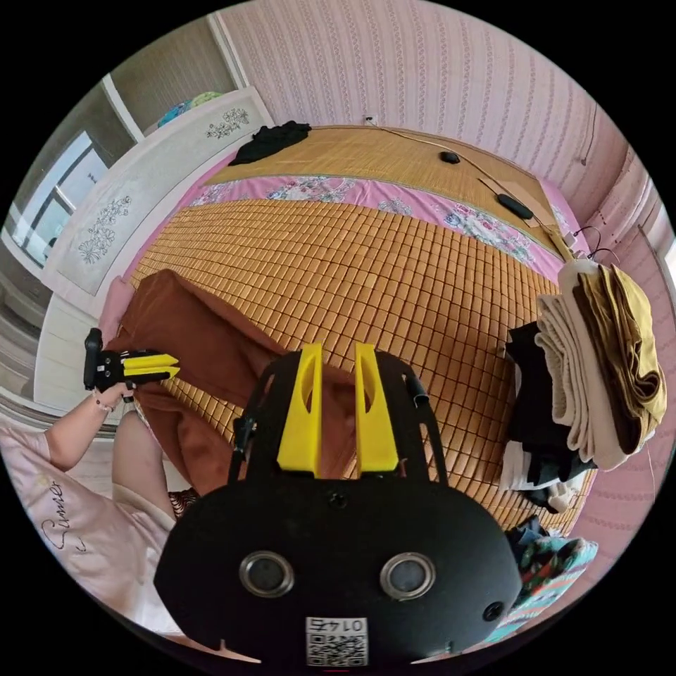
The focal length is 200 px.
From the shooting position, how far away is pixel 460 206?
439 millimetres

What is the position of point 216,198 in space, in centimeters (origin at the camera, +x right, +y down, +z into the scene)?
(-55.5, -65.5, 63.6)

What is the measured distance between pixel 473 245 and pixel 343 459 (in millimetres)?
549

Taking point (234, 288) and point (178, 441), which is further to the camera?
point (234, 288)

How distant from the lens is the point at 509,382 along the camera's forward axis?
28.9cm

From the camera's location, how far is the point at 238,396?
344mm

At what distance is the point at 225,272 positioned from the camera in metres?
0.458

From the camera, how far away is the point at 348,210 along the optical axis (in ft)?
1.529

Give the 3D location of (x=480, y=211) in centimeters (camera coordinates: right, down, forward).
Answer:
(42.4, -40.6, 42.8)

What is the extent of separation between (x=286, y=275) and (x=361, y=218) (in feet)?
0.813

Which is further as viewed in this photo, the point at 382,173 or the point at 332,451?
the point at 382,173

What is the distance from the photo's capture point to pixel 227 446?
1.010 feet

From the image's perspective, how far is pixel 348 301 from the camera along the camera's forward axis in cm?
37.9

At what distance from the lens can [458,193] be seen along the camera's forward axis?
46.1cm

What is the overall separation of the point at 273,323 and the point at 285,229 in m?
0.285

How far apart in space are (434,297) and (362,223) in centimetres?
26.5

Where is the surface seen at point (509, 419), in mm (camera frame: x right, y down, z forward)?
(309, 134, 270)

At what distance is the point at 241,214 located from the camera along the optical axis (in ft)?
1.776

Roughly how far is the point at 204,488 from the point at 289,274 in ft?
1.571

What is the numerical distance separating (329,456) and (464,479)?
0.774 ft

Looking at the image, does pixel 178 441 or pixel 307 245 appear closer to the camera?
pixel 178 441
